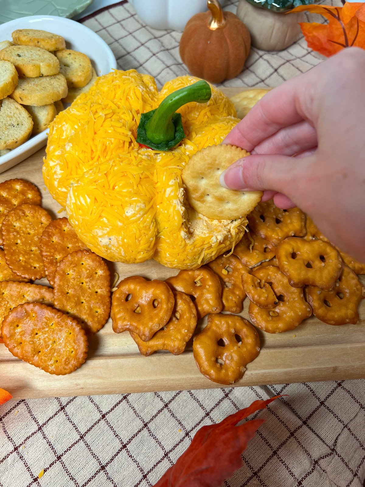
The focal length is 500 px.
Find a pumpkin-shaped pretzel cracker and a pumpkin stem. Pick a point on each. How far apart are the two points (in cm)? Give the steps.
Pumpkin-shaped pretzel cracker: at (226, 348), depth ≈ 32.2 cm
Pumpkin stem: at (168, 118), depth ≈ 29.4 cm
Gap in the image plane ≈ 14.6 cm
Depth gap = 32.2 - 29.4 = 2.8 cm
Straight-line distance = √(gap in the image plane² + depth gap²) = √(14.6² + 2.8²) = 14.9 cm
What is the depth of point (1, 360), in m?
0.323
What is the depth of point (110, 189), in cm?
29.2
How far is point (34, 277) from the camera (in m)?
0.340
